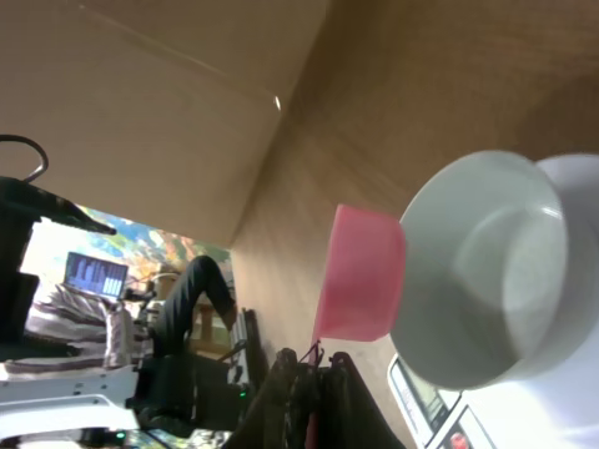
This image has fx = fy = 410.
1. I want to know how far the spot at pixel column 587, row 49 is from the camera. (Unit: cm)
26
2. Camera distance of the spot at pixel column 478, row 336, in cm?
22
3. how far away is the spot at pixel column 115, row 231 from the camera in this shot
(Unit: cm)
33
4. which one closer to camera, the spot at pixel column 135, row 26 or the spot at pixel column 544, row 372?
spot at pixel column 544, row 372
5. How far does the spot at pixel column 473, row 324 lie from the point of view of this shot, in cm?
23
6. Estimate the real-world distance between the spot at pixel column 478, row 336 and the spot at pixel column 544, row 372. (Unit: cm)
4
7. Estimate the distance from the camera to the spot at pixel column 535, row 226. (Unit: cm)
21
